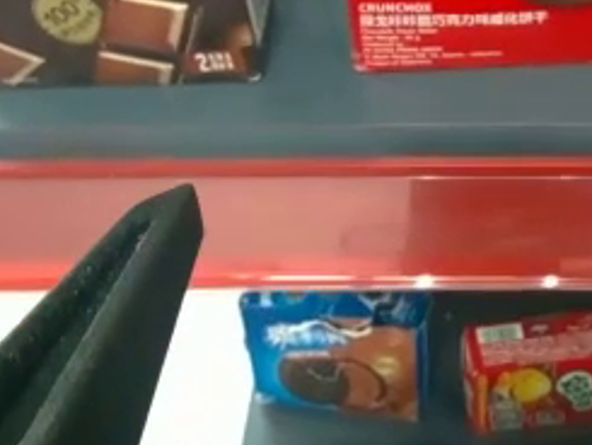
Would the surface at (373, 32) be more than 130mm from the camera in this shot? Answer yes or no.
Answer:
Yes
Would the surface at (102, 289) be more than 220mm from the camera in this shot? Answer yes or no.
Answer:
No
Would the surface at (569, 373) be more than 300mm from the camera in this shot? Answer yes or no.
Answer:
Yes
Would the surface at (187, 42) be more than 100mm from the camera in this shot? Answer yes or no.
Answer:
Yes
